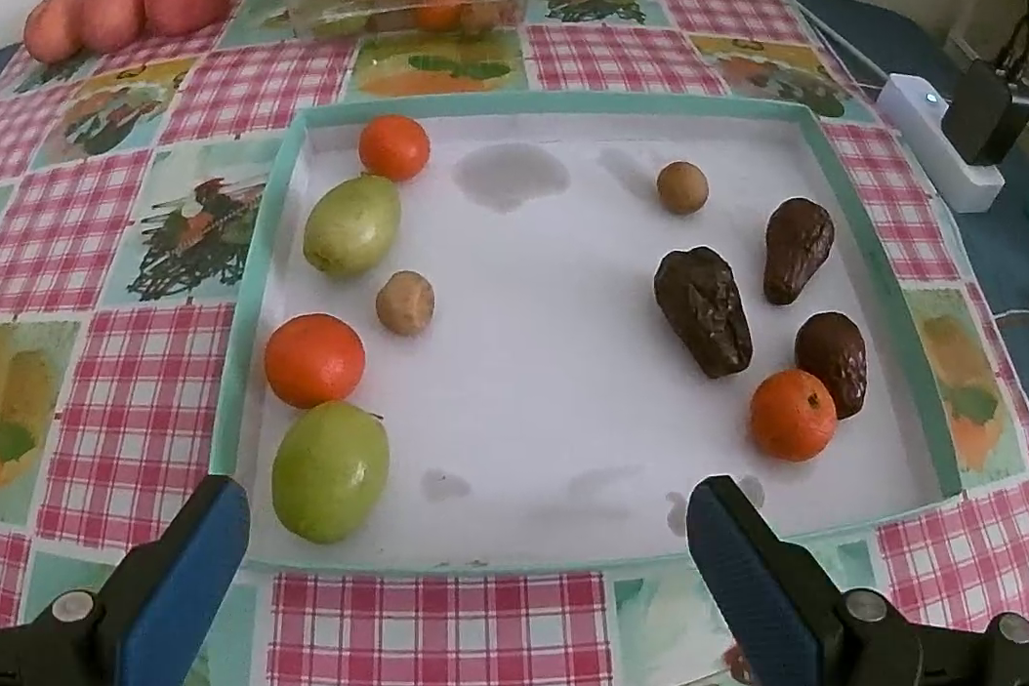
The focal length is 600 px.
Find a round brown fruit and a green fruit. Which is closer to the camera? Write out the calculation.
Round brown fruit: at (680, 183), depth: about 27.5 cm
Green fruit: at (333, 457), depth: about 19.3 cm
Comparison: 19.3 < 27.5
Closer to the camera: green fruit
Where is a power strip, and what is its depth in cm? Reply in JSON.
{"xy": [908, 100], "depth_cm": 32.2}
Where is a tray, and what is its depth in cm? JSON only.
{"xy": [555, 425], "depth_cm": 23.2}
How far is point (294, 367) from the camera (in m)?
0.22
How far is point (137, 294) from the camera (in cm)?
28.2
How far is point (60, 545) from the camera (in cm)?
20.8
